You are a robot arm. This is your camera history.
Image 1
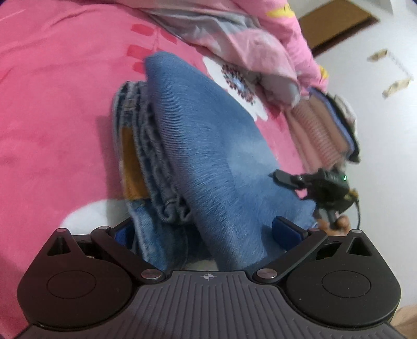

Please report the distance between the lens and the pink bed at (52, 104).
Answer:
115 mm
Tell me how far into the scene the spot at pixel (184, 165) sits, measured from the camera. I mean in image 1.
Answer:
99 mm
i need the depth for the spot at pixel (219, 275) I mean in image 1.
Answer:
64 mm
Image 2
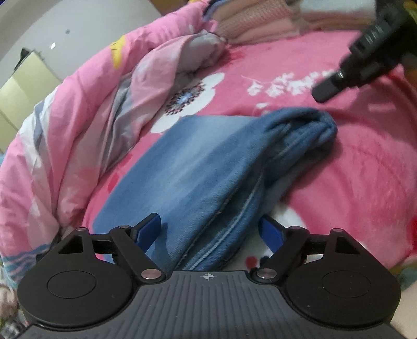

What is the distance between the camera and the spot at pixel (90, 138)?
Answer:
429 mm
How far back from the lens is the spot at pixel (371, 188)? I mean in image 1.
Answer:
1134 mm
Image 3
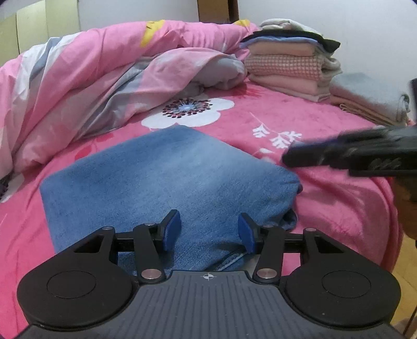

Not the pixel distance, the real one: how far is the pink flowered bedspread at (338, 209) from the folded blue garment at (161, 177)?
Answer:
203 mm
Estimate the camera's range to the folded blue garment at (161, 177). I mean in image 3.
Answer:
194 mm
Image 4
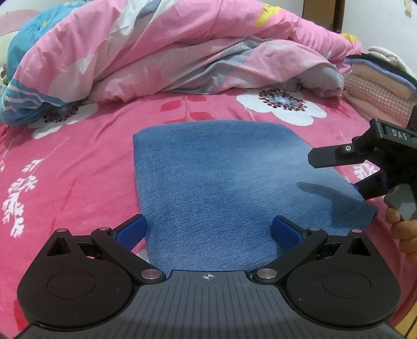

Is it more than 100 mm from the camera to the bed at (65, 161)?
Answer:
yes
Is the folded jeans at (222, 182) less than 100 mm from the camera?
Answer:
no
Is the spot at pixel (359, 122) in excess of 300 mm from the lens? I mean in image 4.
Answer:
yes
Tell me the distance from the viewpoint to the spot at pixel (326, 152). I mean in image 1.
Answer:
567 mm
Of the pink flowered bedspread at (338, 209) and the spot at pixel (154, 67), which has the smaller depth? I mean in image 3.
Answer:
the pink flowered bedspread at (338, 209)
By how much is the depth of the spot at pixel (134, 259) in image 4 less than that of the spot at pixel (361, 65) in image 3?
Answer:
866 mm
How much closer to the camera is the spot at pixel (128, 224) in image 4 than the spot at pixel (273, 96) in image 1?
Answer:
464 mm
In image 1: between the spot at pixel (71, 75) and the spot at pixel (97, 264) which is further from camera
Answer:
the spot at pixel (71, 75)
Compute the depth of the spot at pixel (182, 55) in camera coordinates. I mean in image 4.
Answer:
390 mm
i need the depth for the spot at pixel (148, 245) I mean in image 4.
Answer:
132 mm
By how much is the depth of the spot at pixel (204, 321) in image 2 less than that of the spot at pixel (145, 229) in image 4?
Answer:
97 mm
